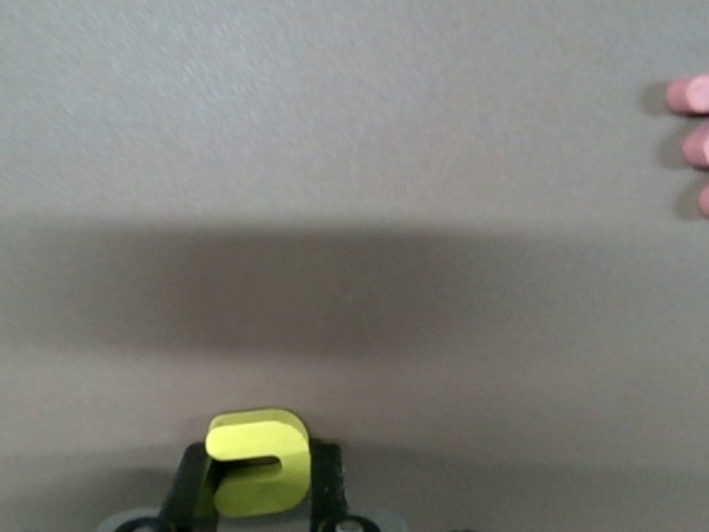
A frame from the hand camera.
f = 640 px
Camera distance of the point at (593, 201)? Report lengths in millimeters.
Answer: 158
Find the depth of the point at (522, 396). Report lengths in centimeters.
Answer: 16.4
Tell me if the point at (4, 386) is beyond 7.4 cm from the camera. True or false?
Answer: true
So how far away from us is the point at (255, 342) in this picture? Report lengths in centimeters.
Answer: 15.2
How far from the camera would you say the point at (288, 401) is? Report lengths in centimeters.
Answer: 15.6
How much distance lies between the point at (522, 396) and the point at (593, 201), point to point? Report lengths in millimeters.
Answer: 51
